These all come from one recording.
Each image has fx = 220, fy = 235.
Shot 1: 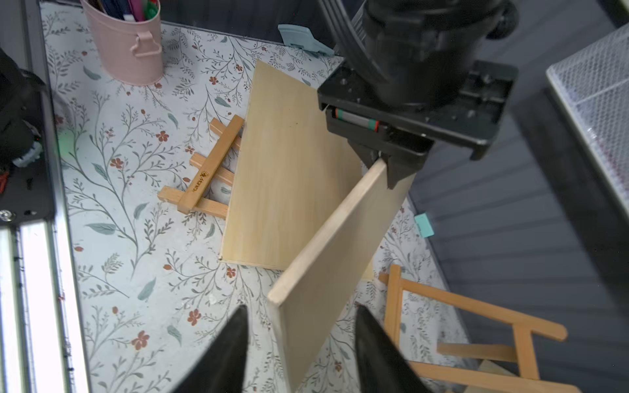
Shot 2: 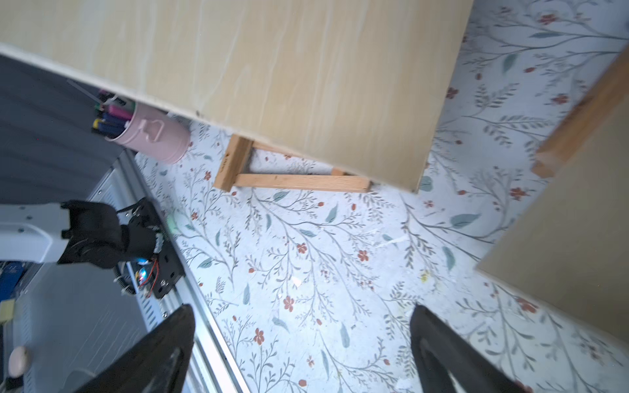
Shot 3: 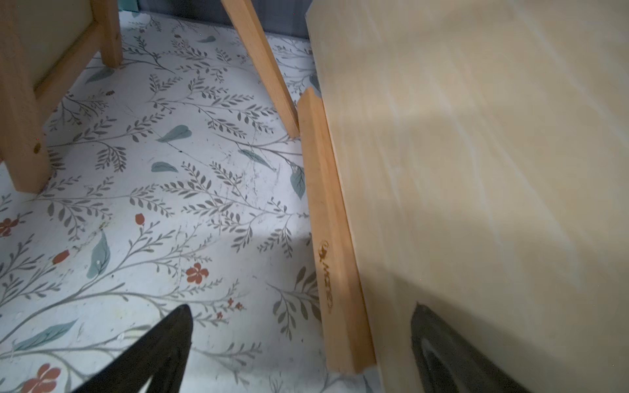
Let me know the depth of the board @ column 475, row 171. about 86 millimeters
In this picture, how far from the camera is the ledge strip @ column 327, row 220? about 140 millimeters
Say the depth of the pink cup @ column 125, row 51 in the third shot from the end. about 328 millimeters
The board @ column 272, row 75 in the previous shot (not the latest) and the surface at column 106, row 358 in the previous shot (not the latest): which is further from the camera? the surface at column 106, row 358 in the previous shot (not the latest)
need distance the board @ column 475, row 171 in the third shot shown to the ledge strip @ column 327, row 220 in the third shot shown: about 80 millimeters
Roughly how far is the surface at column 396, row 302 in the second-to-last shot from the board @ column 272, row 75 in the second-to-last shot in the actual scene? about 266 millimeters
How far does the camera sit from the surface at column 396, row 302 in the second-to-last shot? about 265 millimeters
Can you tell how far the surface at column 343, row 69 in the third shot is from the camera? about 178 millimeters
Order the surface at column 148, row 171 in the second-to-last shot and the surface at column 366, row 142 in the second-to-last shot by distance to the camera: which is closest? the surface at column 366, row 142 in the second-to-last shot
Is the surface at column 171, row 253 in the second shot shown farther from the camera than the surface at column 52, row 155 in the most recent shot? yes
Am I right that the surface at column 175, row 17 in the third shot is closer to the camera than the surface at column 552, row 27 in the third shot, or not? no
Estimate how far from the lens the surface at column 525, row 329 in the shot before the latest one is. about 217 millimeters
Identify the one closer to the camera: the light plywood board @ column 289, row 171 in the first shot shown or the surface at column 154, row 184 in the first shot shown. the surface at column 154, row 184 in the first shot shown
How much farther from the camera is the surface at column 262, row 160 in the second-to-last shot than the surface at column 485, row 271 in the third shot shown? 326 millimeters
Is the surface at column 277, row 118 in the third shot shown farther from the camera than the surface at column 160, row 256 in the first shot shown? no
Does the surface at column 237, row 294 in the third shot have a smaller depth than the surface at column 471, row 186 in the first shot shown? yes
